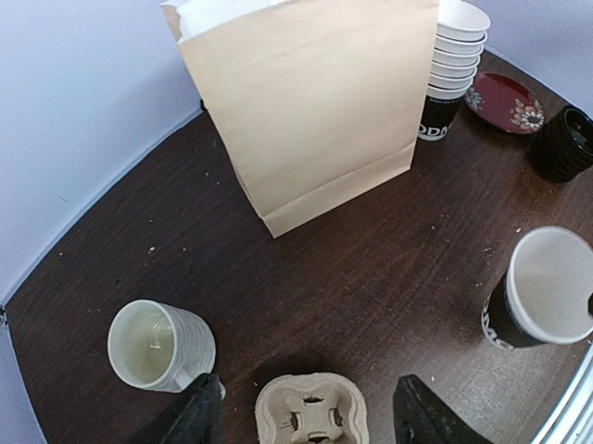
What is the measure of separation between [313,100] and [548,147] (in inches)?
13.81

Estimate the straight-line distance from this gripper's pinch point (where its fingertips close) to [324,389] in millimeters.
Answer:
219

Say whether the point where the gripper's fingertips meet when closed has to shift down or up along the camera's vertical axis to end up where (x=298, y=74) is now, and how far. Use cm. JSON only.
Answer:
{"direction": "up", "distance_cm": 16.6}

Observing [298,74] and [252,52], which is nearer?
[252,52]

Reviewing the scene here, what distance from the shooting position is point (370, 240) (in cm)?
37.3

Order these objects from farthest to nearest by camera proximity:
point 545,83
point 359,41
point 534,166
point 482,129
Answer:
point 545,83
point 482,129
point 534,166
point 359,41

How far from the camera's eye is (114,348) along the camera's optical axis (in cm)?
27.3

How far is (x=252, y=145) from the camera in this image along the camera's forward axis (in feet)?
0.807

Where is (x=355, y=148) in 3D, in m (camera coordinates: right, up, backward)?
(0.052, 0.086, -0.314)

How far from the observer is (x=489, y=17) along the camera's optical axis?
19.56 inches

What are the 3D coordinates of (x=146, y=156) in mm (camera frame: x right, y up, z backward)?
(-280, 132, -494)

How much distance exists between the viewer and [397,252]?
1.185ft

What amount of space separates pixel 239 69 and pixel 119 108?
38.1cm

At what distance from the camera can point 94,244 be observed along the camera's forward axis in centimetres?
43.2

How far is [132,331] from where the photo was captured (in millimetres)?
303

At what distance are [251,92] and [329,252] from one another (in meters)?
0.222

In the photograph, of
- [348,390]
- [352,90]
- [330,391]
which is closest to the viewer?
[352,90]

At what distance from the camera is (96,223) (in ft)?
1.477

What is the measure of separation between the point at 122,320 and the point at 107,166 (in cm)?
33.3

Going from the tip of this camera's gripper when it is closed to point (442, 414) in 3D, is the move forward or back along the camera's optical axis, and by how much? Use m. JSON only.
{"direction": "back", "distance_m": 0.028}

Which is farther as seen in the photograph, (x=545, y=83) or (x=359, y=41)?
(x=545, y=83)

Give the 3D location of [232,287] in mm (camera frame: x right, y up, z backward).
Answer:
(-89, -68, -371)

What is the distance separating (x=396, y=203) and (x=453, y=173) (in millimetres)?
100

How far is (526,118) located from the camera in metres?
0.414

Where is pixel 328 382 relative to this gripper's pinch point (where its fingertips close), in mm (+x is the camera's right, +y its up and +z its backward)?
(21, -90, -178)

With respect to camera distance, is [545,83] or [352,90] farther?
[545,83]

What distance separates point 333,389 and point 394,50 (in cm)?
31.8
